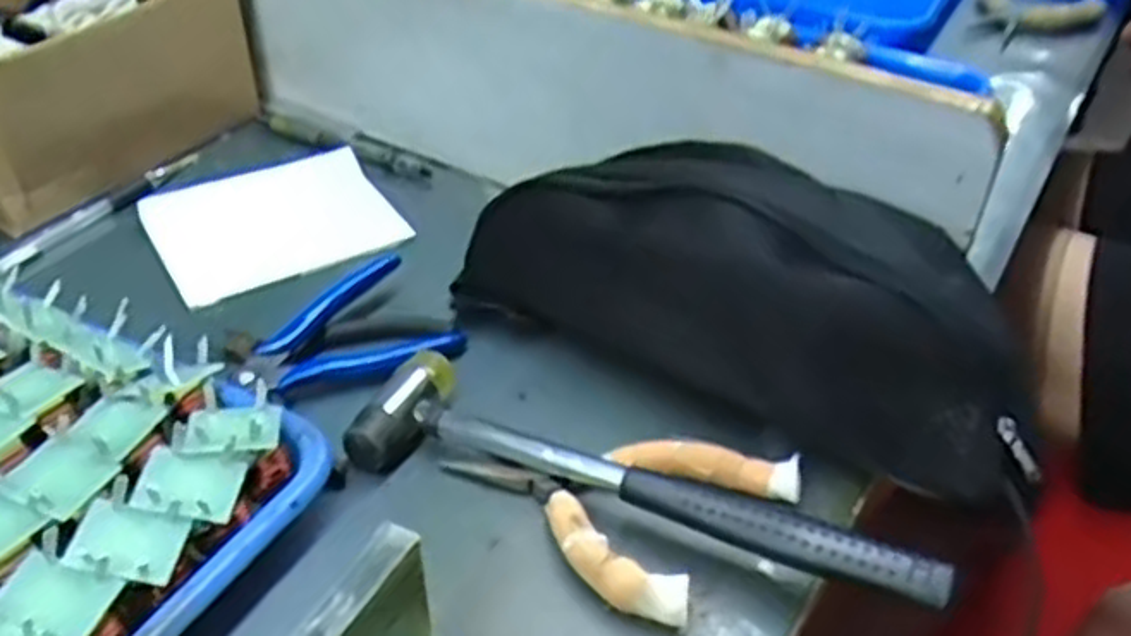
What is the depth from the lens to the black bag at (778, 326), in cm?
47.1
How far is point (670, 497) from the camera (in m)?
0.398
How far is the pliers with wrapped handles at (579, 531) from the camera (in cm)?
42.0
